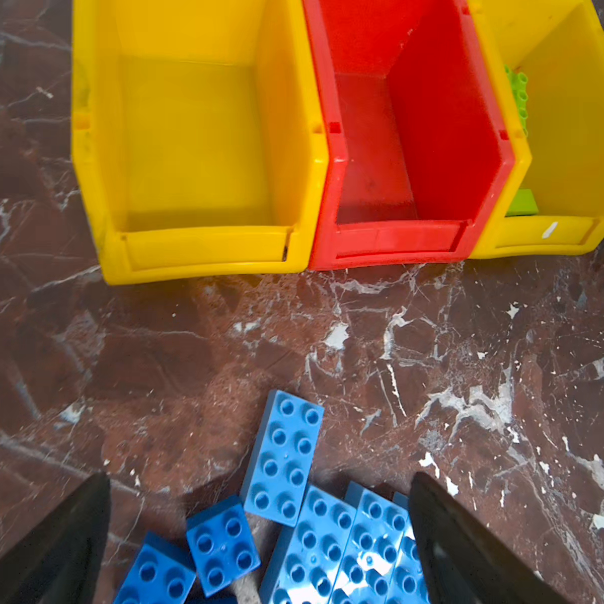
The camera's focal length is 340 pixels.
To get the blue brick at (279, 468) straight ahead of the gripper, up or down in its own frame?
You'd move down.
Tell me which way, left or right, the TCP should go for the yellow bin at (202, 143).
Going by the photo, left.
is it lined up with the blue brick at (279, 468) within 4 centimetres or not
no
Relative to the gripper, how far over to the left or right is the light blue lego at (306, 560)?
Looks like 2.7 centimetres to the right.
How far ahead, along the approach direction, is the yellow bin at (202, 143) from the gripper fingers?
Close to 21.0 centimetres.
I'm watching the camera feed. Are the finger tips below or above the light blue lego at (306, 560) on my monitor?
In the camera image, the finger tips are above the light blue lego at (306, 560).
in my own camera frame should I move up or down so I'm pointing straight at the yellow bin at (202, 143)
Up, in the camera frame.
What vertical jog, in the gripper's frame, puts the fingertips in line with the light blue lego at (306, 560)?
Roughly 11.7 centimetres down.
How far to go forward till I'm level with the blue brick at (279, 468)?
Still 6.9 centimetres.
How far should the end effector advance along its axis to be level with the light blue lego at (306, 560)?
About 4.6 centimetres.
